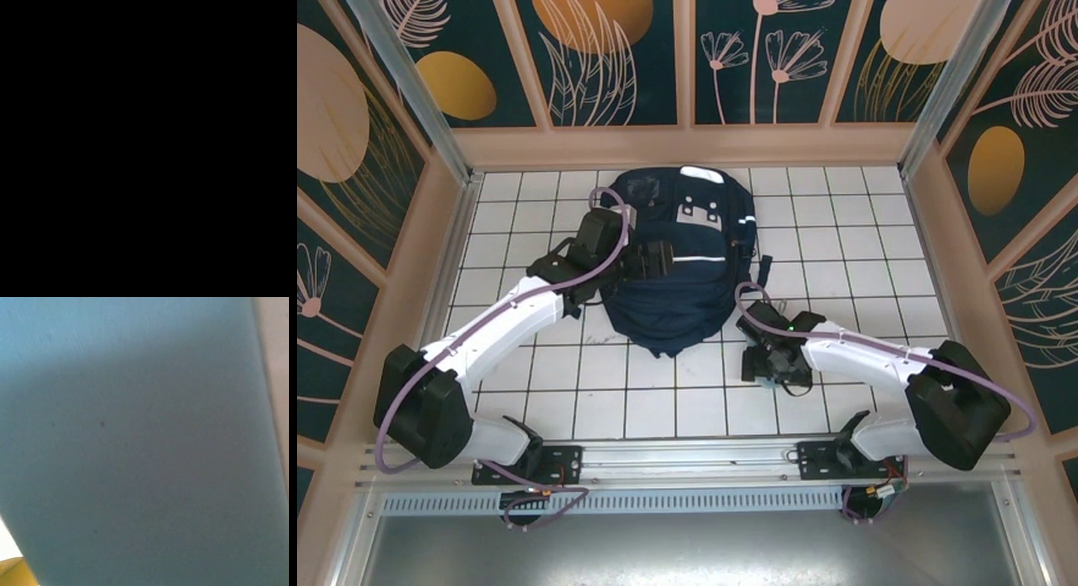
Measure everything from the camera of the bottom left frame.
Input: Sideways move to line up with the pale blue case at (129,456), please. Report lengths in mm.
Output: Probably 12 mm to the left.
